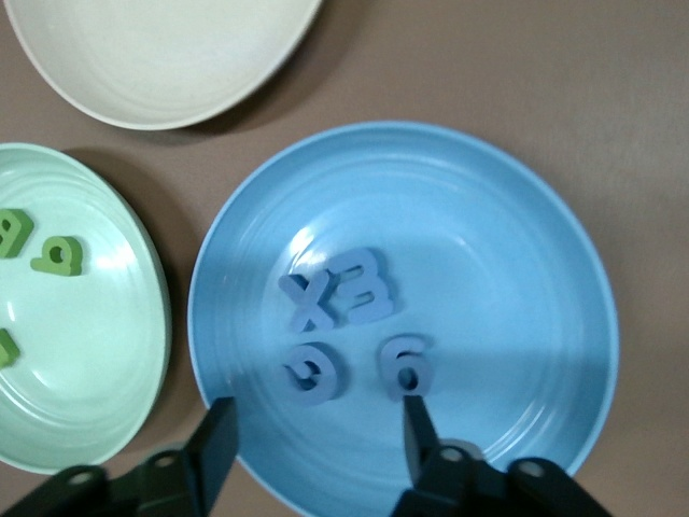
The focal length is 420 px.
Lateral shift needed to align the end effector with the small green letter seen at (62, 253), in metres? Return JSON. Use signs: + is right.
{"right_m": -0.169}

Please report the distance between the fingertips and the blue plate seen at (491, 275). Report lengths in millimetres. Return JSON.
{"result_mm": 99}

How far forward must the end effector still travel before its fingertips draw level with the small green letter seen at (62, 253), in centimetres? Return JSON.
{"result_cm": 10.7}

